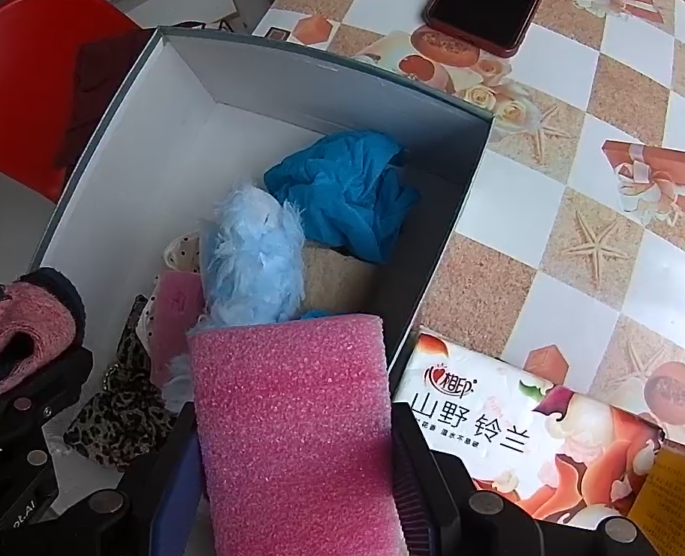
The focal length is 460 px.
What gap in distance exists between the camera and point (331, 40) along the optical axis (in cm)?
32.3

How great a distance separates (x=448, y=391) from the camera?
21.6 cm

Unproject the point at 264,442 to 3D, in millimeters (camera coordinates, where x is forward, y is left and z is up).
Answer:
(102, 18, -38)

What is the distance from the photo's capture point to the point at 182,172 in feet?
1.059

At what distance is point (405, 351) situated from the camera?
0.229 meters

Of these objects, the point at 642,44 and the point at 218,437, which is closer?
the point at 218,437

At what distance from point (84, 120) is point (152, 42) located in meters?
0.495

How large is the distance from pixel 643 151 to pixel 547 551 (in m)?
0.311

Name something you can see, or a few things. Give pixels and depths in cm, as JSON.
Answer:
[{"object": "checked table", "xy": [669, 83], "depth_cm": 27.9}, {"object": "pink foam block", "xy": [294, 451], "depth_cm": 10.2}, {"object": "printed carton", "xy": [519, 443], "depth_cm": 20.6}]

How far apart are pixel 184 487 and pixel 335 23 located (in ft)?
1.127

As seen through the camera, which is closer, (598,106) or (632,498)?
(632,498)

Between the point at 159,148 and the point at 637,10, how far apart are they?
408 millimetres

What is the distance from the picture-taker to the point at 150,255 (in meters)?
0.316

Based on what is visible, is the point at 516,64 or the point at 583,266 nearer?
the point at 583,266

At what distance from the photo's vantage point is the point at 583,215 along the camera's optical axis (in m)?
0.279

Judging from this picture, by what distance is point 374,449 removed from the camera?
10.5cm

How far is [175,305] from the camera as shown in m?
0.247

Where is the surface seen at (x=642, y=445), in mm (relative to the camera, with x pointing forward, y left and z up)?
(196, -161, -85)
